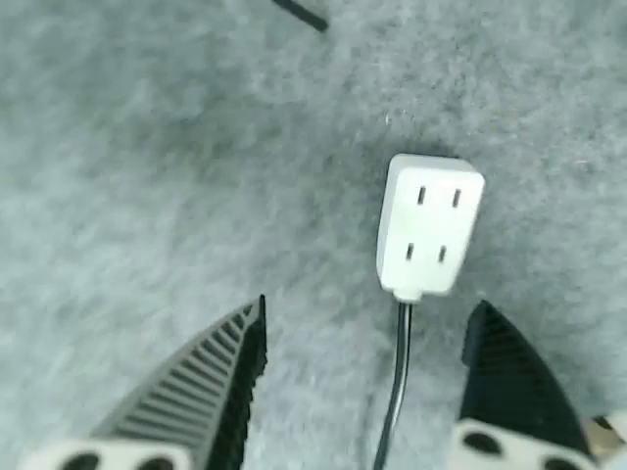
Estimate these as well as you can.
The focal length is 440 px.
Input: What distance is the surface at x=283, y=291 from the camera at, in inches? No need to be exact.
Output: 8in from the camera.
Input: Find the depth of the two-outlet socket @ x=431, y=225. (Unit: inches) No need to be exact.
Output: Maybe 6in.
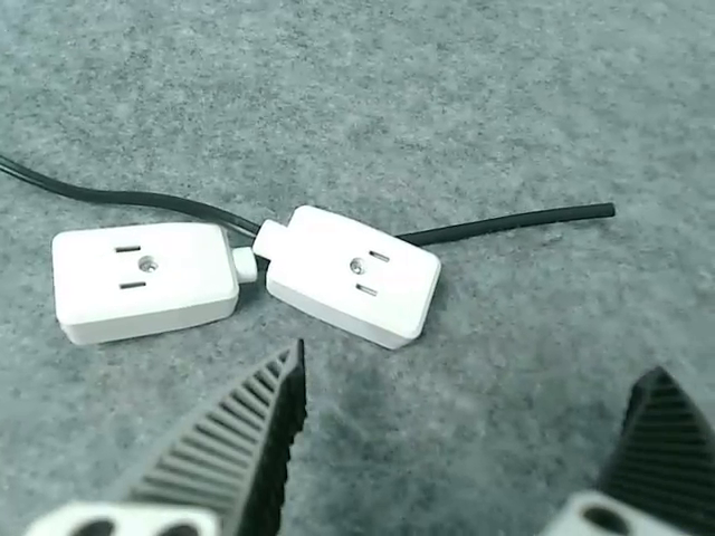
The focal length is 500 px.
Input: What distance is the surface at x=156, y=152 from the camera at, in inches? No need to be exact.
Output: 7in from the camera.
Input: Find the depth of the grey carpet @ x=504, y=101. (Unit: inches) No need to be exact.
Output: Maybe 7in.
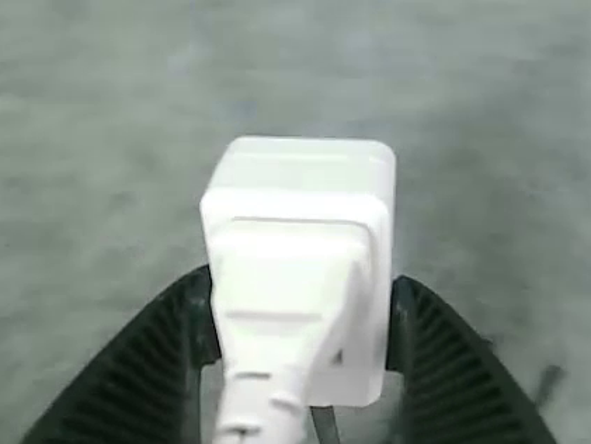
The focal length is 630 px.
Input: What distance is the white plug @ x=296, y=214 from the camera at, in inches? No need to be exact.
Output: 5in from the camera.
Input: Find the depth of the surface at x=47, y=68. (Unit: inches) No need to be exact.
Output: Maybe 9in.
